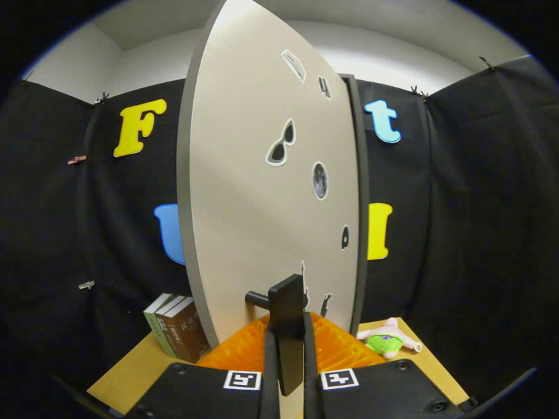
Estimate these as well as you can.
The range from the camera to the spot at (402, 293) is 93.0 centimeters.
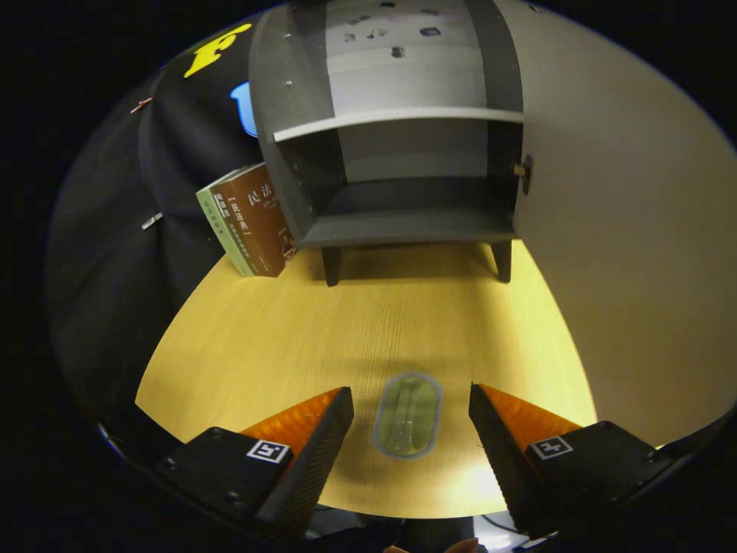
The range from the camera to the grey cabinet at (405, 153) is 56.5 centimeters.
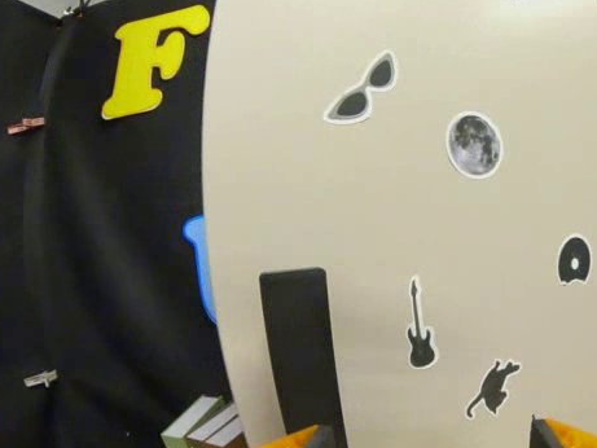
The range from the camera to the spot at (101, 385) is 90.4 centimeters.
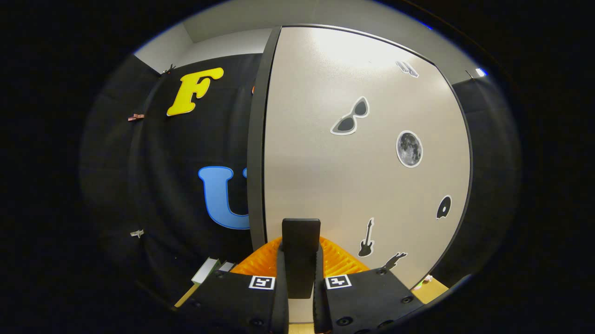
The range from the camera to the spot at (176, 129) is 51.0 centimeters.
